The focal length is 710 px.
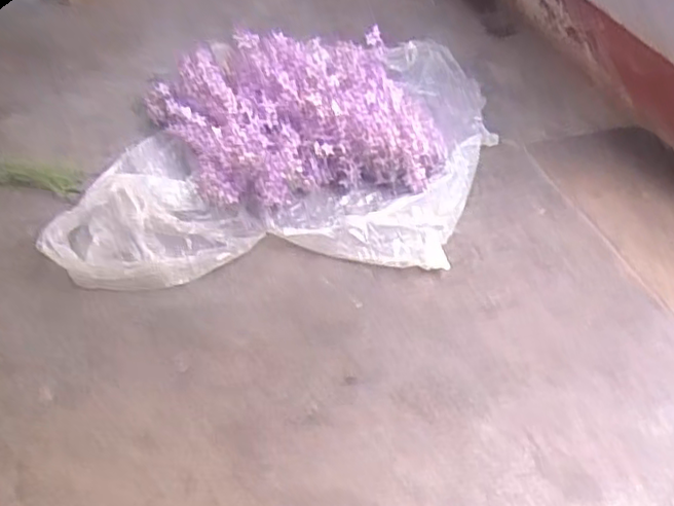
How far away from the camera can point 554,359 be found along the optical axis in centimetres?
136.6

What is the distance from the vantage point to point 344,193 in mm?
1622

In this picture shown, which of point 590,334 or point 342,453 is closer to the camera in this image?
point 342,453

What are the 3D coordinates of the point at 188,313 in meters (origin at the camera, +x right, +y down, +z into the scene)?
(-0.278, 0.113, 1.334)

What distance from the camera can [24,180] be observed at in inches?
59.90

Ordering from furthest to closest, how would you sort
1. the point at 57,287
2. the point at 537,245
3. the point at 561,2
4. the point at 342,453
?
1. the point at 561,2
2. the point at 537,245
3. the point at 57,287
4. the point at 342,453

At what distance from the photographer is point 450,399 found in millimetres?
1279

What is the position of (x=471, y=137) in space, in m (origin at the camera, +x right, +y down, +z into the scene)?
(0.349, -0.301, 1.854)

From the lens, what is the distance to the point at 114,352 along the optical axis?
127.1cm

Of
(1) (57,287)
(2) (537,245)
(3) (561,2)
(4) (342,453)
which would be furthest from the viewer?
(3) (561,2)

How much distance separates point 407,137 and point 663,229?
627 mm

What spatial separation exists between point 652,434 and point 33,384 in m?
1.087

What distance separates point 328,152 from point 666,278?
2.587 feet

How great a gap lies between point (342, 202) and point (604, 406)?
0.693 meters

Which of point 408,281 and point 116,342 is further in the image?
point 408,281

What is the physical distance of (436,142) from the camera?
1.728 metres

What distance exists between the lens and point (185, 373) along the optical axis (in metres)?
1.259

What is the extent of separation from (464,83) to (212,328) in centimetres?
107.7

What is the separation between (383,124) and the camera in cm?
162.5

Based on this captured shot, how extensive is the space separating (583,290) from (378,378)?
51.0 cm

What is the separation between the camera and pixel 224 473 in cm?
114.2

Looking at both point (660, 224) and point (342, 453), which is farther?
point (660, 224)

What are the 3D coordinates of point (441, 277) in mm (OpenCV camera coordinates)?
(218, 51, 1488)
